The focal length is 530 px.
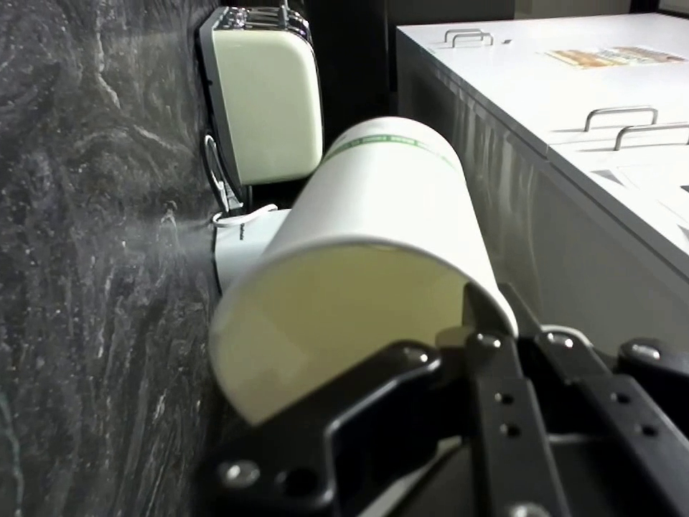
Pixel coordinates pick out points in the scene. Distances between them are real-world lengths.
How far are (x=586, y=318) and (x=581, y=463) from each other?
0.676 m

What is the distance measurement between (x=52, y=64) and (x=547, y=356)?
367 millimetres

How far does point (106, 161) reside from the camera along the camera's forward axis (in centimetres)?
43.0

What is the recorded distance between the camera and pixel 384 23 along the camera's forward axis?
115.0cm

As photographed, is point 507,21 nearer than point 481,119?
No

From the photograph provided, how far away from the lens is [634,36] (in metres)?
1.363

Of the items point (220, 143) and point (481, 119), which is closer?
point (220, 143)

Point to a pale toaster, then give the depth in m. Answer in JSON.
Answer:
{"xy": [266, 108], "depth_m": 0.883}

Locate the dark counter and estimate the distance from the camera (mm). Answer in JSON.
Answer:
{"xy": [72, 215], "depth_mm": 365}

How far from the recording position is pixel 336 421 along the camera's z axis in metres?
0.097

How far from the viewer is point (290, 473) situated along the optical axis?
0.087 metres

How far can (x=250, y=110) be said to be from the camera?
0.884 meters

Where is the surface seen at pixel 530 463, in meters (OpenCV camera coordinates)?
(0.027, 0.030, 0.076)

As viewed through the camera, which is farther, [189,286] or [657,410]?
[189,286]

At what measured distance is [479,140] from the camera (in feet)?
3.517

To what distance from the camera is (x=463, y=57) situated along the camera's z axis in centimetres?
120.9

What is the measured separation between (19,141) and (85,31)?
151 mm

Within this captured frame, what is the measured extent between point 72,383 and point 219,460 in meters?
0.291

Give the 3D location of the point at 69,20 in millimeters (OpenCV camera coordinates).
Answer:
(-192, -168, 391)
